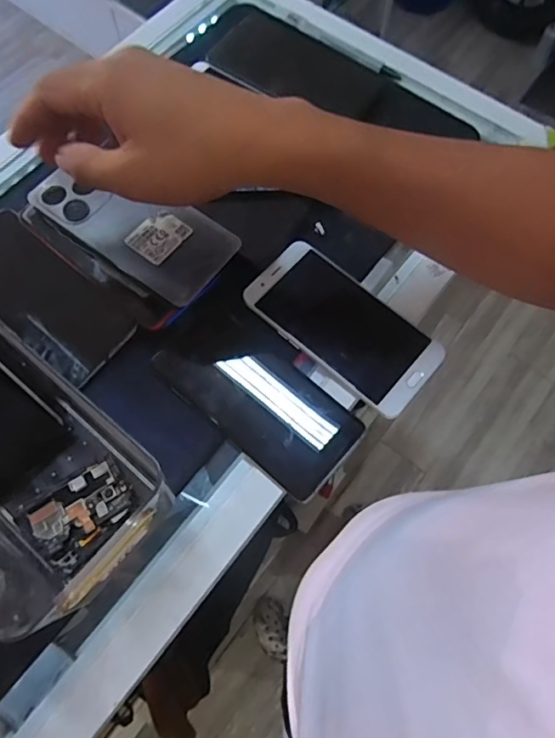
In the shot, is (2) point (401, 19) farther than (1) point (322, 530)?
Yes

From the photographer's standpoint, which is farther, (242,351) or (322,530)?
(322,530)

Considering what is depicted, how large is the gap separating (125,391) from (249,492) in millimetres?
120

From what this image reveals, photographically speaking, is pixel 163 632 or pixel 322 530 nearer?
pixel 163 632

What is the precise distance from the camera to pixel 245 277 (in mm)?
411

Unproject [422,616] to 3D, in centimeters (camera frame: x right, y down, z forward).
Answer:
(7.0, 11.9, 25.0)

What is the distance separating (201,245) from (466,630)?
301 mm

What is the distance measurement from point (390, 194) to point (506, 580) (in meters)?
0.215

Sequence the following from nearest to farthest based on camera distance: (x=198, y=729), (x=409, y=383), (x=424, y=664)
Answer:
(x=424, y=664)
(x=409, y=383)
(x=198, y=729)

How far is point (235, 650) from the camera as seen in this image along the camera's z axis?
1.239 metres

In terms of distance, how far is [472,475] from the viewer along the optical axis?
1.433 m

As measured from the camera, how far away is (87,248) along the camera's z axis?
1.286ft

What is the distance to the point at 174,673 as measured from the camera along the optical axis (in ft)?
2.869

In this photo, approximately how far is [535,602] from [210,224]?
319 millimetres

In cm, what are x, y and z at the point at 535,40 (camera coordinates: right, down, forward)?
(87.6, -111.9, 175.7)

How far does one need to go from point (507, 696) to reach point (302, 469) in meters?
0.194

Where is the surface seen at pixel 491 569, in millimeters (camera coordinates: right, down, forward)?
(94, 88, 230)

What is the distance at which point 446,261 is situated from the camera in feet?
1.133

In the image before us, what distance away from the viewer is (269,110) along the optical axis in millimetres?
278

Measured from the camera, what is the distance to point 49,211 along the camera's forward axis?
39.4 centimetres

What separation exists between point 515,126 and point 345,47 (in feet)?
0.596

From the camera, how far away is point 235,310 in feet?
1.331

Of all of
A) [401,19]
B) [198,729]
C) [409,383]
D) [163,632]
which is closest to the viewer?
[163,632]
